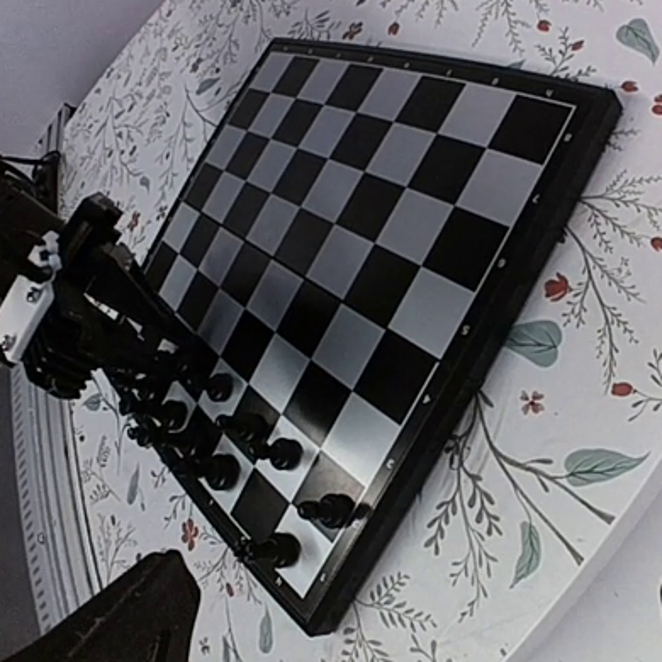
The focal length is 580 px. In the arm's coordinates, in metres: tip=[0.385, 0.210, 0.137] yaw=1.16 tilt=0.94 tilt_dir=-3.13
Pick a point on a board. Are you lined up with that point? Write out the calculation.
Board: pixel (365, 223)
Spot straight below the gripper: (597, 540)
Error right in the picture ≈ -0.094 m
Error up in the picture ≈ 0.154 m
Picture right, in the arm's axes = (cos(yaw), sin(yaw)) = (cos(1.16), sin(1.16)) = (0.399, 0.917)
Picture up, in the arm's axes = (-sin(yaw), cos(yaw)) = (-0.917, 0.399)
Move = error right × picture right + error up × picture up = -0.094 × (0.399, 0.917) + 0.154 × (-0.917, 0.399) = (-0.179, -0.025) m
Goal = tip + move = (0.385, 0.210) + (-0.179, -0.025) = (0.206, 0.185) m
Distance to move = √((-0.179)² + (-0.025)²) = 0.181 m
Lined up (within 0.02 m)? 0.181 ≥ 0.02, so no
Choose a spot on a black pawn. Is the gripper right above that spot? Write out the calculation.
Black pawn: pixel (335, 508)
Spot straight below the gripper: (597, 540)
Error right in the picture ≈ -0.108 m
Error up in the picture ≈ 0.017 m
Picture right, in the arm's axes = (cos(yaw), sin(yaw)) = (cos(1.16), sin(1.16)) = (0.399, 0.917)
Picture up, in the arm's axes = (-sin(yaw), cos(yaw)) = (-0.917, 0.399)
Move = error right × picture right + error up × picture up = -0.108 × (0.399, 0.917) + 0.017 × (-0.917, 0.399) = (-0.059, -0.092) m
Goal = tip + move = (0.385, 0.210) + (-0.059, -0.092) = (0.326, 0.118) m
Distance to move = √((-0.059)² + (-0.092)²) = 0.109 m
Lined up (within 0.02 m)? 0.109 ≥ 0.02, so no
